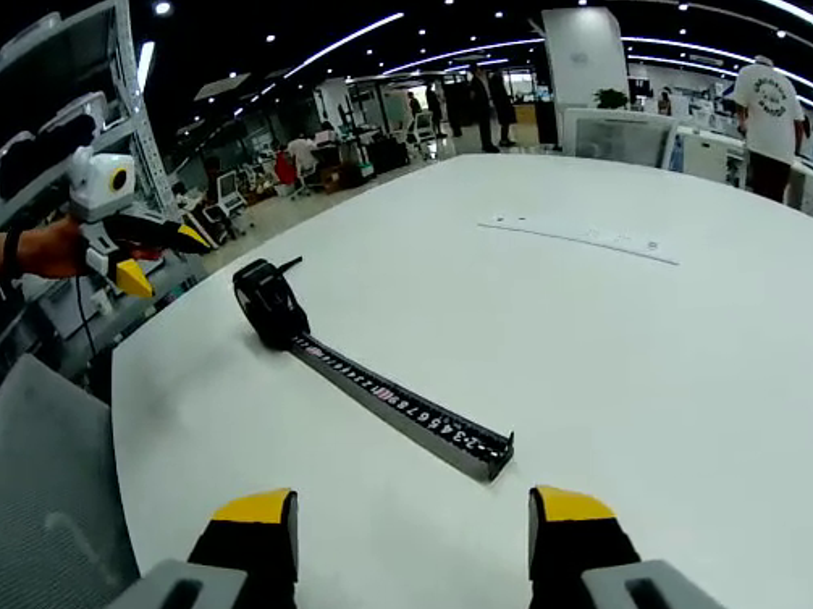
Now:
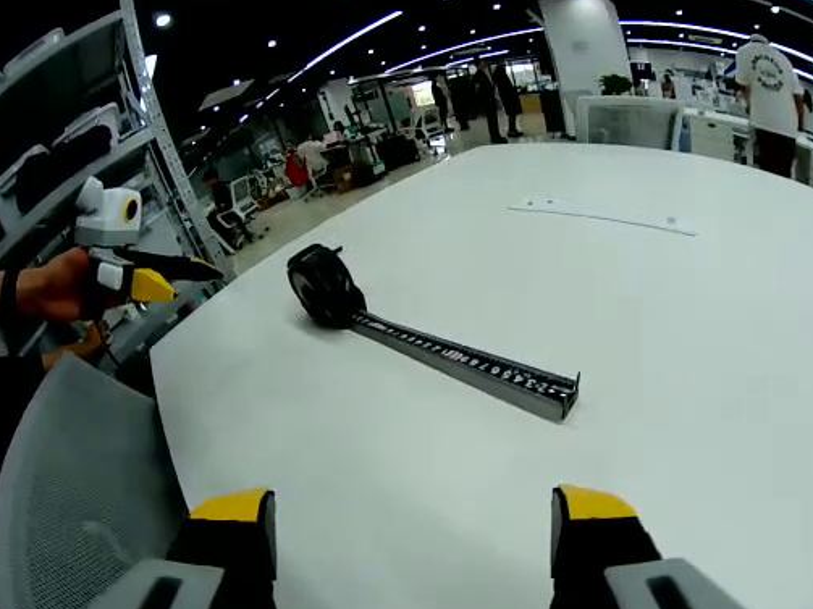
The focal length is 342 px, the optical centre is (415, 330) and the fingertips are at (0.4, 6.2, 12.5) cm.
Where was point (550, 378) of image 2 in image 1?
[481, 433]
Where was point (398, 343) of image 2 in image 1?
[332, 373]
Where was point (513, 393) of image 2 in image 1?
[439, 445]
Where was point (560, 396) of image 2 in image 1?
[489, 456]
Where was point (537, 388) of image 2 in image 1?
[465, 443]
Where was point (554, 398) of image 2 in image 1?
[482, 458]
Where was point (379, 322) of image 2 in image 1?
[317, 346]
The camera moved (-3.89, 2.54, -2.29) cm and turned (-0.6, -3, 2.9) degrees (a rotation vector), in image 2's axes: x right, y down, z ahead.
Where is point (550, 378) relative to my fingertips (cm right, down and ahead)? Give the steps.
Match in image 1: (481, 433)
Lens distortion: small
Corrected for the turn = (481, 433) rotated by (0.6, 3, -2.9) degrees = (505, 426)
Shift in y = 426 − 378 = 48 px
Pixels from centre = 426 − 330 = 96 px
Depth = (focal length × move down − pixels from centre × move ahead) ÷ shift = (342 × 2.54 − 96 × (-2.29)) ÷ 48 = (868.68 − (-219.84)) ÷ 48 = 1088.52 ÷ 48 = 22.7 cm
Right of the camera ≈ 9.5 cm
Down from the camera ≈ 3.4 cm
Offset = (right, down, depth) − fingertips = (9.5, 3.4, 22.7) − (0.4, 6.2, 12.5) = (9.1, -2.8, 10.2) cm
Between the fingers? no
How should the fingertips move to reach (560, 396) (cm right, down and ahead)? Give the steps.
Match in image 1: (489, 456)
Lens distortion: small
Corrected for the turn = (489, 456) rotated by (0.6, 3, -2.9) degrees = (514, 449)
Shift in y = 449 − 396 = 53 px
Pixels from centre = 449 − 330 = 119 px
Depth = (focal length × move down − pixels from centre × move ahead) ÷ shift = (342 × 2.54 − 119 × (-2.29)) ÷ 53 = (868.68 − (-272.51)) ÷ 53 = 1141.19 ÷ 53 = 21.5 cm
Right of the camera ≈ 9.8 cm
Down from the camera ≈ 4.5 cm
Offset = (right, down, depth) − fingertips = (9.8, 4.5, 21.5) − (0.4, 6.2, 12.5) = (9.4, -1.7, 9.0) cm
Between the fingers? no
